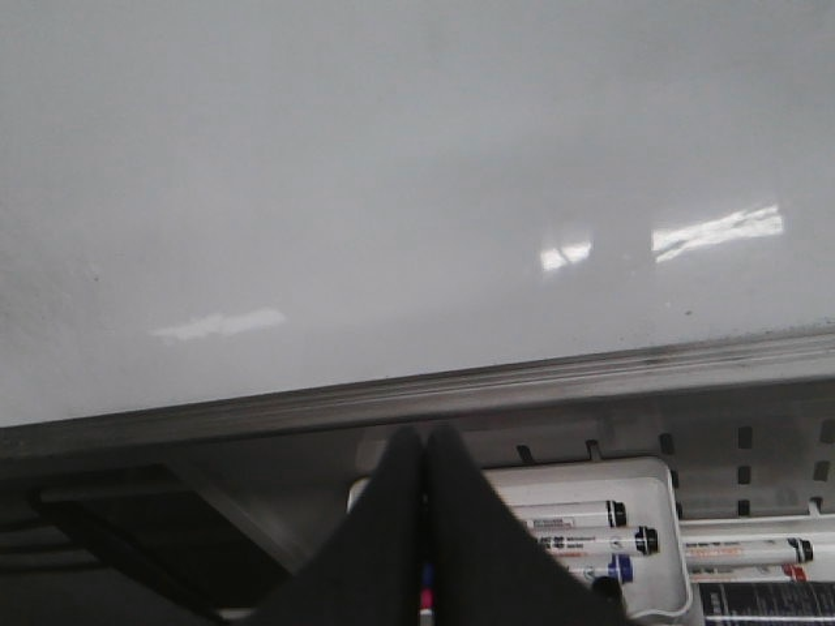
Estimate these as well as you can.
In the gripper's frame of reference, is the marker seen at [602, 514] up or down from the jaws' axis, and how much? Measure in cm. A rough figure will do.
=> 18 cm down.
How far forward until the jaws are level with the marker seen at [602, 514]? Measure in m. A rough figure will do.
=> 0.21 m.
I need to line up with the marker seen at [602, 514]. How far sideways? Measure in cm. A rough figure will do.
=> 11 cm to the right.
